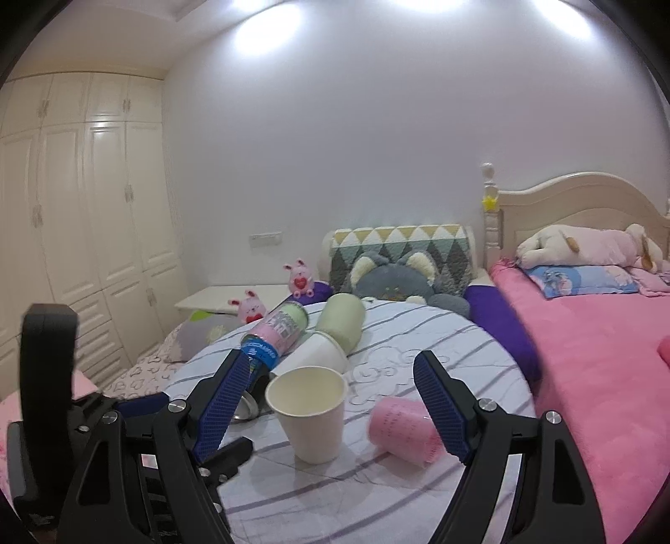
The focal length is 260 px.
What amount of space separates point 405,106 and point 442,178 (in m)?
0.405

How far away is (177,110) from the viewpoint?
1416 millimetres

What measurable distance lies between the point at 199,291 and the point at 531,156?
2265 millimetres

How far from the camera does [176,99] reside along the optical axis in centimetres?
138.6

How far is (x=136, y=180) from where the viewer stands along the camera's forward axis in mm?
1414

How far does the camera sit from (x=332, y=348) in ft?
1.064

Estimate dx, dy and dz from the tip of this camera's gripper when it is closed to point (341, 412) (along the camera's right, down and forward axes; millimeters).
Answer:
(9, 72, 75)

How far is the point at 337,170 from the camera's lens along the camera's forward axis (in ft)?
4.077

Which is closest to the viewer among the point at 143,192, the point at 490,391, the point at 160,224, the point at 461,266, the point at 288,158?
the point at 490,391

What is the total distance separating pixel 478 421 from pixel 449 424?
0.036 feet

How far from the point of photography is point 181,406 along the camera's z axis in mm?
70

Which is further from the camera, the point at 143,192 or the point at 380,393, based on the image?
the point at 143,192

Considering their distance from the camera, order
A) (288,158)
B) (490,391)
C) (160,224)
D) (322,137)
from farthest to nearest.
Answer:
1. (160,224)
2. (288,158)
3. (322,137)
4. (490,391)

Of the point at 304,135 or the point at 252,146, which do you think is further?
the point at 252,146

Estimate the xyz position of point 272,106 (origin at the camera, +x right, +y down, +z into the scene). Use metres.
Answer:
(-0.335, -1.046, 1.212)

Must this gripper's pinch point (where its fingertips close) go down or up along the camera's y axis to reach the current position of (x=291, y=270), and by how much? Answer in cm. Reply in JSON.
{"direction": "up", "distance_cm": 10.6}

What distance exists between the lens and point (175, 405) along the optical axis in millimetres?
70

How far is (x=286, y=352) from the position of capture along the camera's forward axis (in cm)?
42.7

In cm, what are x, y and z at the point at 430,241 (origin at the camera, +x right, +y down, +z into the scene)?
(44.2, -20.3, 107.8)

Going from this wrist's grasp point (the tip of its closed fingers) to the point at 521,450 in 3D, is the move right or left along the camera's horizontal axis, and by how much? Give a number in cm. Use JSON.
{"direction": "right", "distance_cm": 6.3}

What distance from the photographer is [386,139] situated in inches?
43.31

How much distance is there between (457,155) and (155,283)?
2153mm

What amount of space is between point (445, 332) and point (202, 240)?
70.32 inches

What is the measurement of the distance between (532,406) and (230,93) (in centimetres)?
197.7

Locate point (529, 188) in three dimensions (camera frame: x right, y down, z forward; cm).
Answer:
(98.3, -48.8, 92.4)

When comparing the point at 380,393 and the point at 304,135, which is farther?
the point at 304,135

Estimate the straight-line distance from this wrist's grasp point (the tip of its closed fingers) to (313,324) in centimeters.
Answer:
39.7
